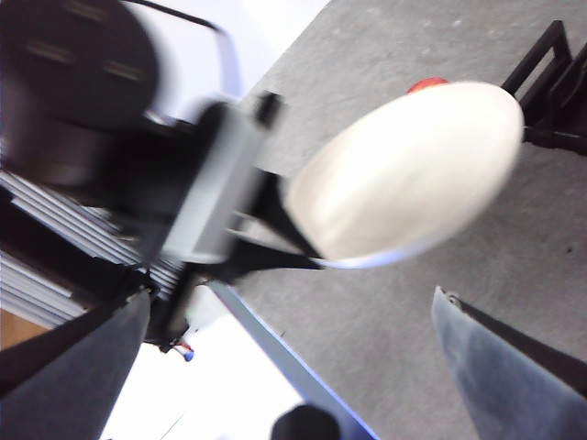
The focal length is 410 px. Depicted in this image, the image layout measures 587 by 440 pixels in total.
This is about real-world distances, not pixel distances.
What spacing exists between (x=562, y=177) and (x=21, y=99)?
1.540 ft

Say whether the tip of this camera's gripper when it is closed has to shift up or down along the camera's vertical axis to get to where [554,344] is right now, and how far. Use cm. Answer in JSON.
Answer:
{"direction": "down", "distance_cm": 8.1}

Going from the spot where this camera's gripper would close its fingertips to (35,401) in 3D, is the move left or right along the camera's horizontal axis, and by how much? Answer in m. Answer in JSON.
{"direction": "left", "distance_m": 0.050}

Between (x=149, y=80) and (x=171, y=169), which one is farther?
(x=171, y=169)

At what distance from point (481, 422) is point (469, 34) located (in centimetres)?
67.1

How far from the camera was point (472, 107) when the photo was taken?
1.072ft

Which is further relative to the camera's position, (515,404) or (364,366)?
(364,366)

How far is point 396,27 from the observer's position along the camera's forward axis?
30.49 inches

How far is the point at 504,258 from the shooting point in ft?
1.373

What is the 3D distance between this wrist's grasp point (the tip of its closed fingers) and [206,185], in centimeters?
10.1

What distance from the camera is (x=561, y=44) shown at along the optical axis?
46.3 cm

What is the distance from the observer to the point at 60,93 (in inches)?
6.44

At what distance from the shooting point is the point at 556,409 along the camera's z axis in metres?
0.083

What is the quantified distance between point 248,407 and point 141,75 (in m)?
0.422

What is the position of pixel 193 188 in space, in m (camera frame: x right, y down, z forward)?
(-0.055, -0.016, 0.212)

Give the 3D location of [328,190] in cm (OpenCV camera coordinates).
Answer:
(2.7, -2.8, 40.1)

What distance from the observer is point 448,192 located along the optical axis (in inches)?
11.69

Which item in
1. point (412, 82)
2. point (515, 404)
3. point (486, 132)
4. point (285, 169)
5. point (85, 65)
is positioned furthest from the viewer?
point (285, 169)

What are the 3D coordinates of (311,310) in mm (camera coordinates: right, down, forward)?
(13, 115, 519)

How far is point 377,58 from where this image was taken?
0.751m

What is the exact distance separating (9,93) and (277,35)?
3.024 feet

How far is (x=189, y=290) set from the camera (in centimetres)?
27.0

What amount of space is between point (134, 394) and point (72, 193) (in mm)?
506

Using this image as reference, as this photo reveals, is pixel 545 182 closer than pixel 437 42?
Yes

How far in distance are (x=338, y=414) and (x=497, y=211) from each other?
0.276 metres

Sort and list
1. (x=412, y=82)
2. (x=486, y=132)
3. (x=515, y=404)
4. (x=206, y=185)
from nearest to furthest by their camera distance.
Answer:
(x=515, y=404) → (x=206, y=185) → (x=486, y=132) → (x=412, y=82)

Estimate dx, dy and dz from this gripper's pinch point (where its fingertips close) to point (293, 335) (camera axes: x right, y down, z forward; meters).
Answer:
(-0.010, 0.120, 0.379)
